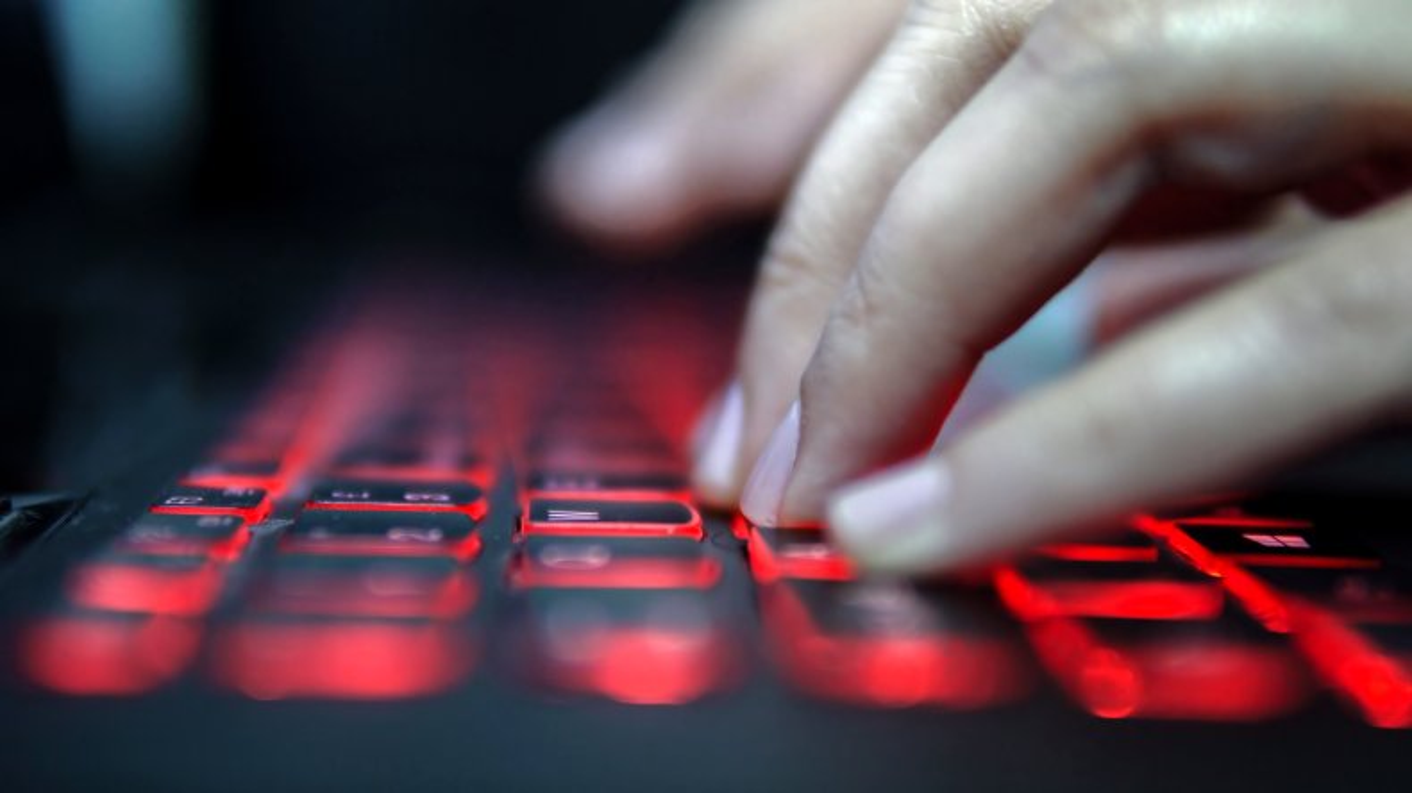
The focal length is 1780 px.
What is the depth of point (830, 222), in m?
0.170
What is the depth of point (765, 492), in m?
0.152
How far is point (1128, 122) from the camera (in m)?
0.144
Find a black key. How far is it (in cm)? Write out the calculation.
Pixel: (612, 563)
Opposite edges: (512, 561), (719, 565)
Apparent size = √((719 − 512)² + (565 − 561)²) = 207 px
Actual size ≈ 1.6 cm
Distance = focal length × actual size / apparent size = 1780 × 1.6 / 207 = 13.8 cm
